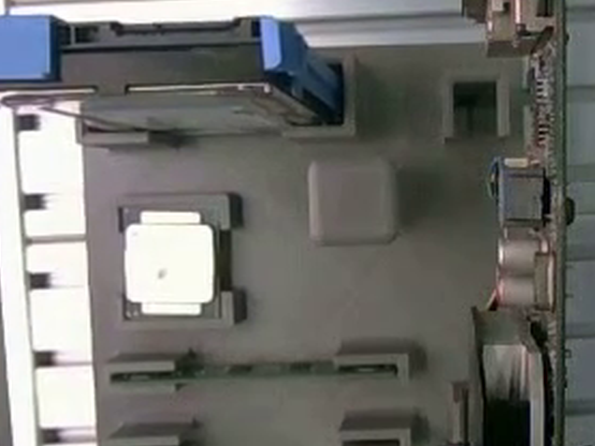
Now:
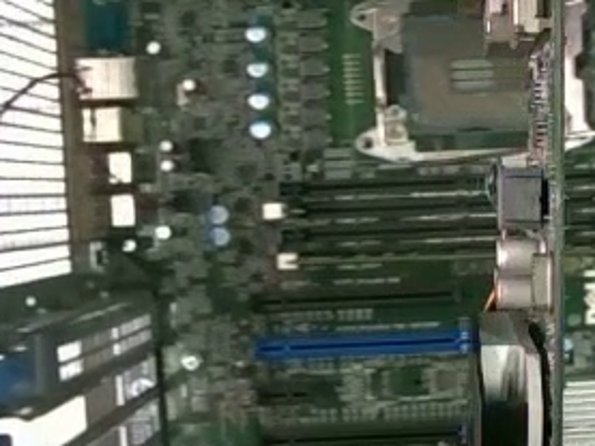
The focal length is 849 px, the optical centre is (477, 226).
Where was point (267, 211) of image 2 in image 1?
out of view
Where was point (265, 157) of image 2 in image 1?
out of view
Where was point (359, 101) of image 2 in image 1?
out of view
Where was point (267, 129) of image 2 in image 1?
out of view
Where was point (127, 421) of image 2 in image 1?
out of view
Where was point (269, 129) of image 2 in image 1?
out of view
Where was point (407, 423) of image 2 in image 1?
out of view
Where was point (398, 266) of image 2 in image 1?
out of view
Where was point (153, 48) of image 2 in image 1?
out of view
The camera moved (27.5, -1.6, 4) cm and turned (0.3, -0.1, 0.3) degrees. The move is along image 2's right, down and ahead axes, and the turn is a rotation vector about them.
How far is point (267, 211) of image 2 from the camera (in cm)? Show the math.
Same point in image 1: out of view, so can't triangulate
Depth by eye ≈ 35.2 cm
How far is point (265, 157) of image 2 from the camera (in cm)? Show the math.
Same point in image 1: out of view, so can't triangulate
Depth by eye ≈ 36.9 cm
